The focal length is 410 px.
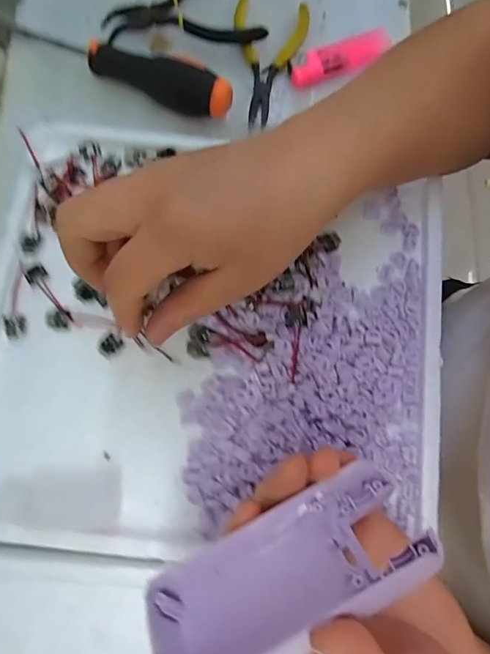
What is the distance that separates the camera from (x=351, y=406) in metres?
0.237

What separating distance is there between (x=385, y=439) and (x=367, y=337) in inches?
2.38

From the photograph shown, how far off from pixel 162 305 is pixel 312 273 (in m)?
0.101

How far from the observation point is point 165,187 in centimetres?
16.9

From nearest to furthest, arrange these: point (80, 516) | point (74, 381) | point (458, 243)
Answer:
point (80, 516) → point (74, 381) → point (458, 243)

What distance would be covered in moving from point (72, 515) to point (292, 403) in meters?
0.134

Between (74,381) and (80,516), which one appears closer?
(80,516)

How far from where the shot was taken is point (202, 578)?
0.174 meters

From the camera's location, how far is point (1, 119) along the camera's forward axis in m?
0.301

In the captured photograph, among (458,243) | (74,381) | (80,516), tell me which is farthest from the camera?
(458,243)

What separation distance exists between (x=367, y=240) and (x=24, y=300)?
217 mm

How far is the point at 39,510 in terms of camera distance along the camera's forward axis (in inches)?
8.70

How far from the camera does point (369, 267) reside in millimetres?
264

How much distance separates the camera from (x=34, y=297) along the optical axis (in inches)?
10.00

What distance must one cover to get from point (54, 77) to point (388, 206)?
0.253 meters

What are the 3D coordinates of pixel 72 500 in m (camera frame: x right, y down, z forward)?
(-0.094, 0.094, 0.225)

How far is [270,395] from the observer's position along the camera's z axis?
0.776 feet

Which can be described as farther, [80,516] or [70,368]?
[70,368]

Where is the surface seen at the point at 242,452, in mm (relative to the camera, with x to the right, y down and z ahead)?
(-1, 69, 228)

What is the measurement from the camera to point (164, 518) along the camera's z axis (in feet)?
0.752

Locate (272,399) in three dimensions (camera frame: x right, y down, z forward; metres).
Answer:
(0.016, 0.042, 0.238)

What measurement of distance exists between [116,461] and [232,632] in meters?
0.112
